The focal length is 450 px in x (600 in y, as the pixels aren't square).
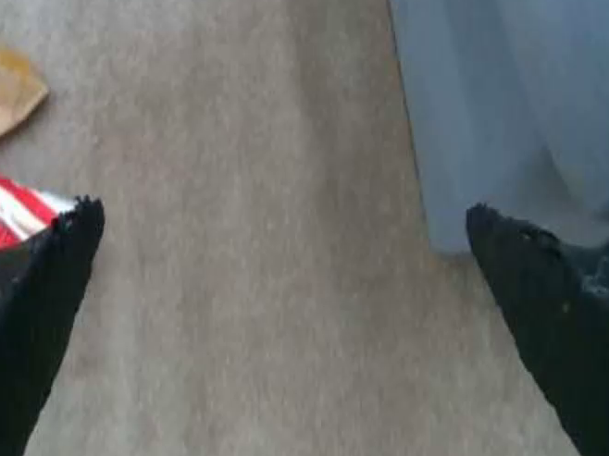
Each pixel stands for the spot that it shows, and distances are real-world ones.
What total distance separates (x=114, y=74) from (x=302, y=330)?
0.909 feet

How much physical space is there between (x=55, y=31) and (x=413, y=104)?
381 millimetres

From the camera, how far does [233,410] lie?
15.09 inches

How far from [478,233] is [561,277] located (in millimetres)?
28

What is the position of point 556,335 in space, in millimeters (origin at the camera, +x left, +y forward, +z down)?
(-50, 97, 16)

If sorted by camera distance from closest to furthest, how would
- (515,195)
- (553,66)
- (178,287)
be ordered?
(553,66), (515,195), (178,287)

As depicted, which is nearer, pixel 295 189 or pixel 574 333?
pixel 574 333

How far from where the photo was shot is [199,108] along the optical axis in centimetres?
45.4

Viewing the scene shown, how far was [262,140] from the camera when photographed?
1.491 ft

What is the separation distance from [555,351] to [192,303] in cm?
34.1

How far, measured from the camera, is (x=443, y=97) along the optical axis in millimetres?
389

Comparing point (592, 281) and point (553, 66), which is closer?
point (592, 281)

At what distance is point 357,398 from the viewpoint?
40.2 centimetres

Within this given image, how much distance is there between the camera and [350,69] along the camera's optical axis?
491 mm

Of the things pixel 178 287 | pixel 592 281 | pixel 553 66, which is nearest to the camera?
pixel 592 281

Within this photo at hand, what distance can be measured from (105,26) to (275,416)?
35.3cm

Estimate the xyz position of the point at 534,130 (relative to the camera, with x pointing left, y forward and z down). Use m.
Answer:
(-0.132, 0.278, -0.043)

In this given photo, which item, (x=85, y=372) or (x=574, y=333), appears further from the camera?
(x=85, y=372)

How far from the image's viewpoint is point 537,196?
0.292 m

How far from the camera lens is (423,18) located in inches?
16.13

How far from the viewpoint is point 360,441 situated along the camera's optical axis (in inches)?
15.44

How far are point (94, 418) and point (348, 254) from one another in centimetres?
25.0

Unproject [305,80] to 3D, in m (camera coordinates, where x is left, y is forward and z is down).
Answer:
(0.000, 0.480, -0.118)
